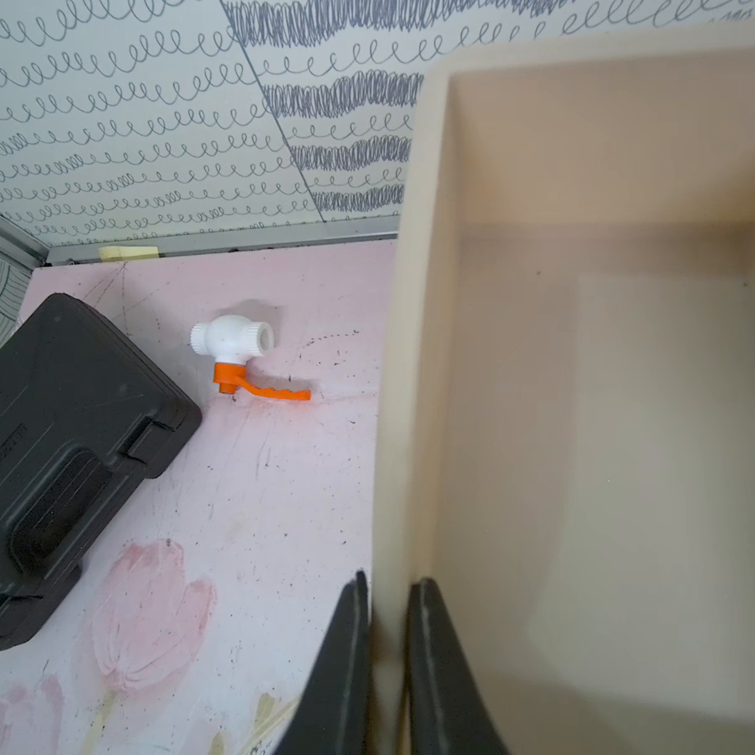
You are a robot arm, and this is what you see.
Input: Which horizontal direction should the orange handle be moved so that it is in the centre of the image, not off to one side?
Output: right
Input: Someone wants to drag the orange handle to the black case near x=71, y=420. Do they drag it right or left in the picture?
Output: left
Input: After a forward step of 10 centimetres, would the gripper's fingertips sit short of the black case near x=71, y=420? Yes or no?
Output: yes
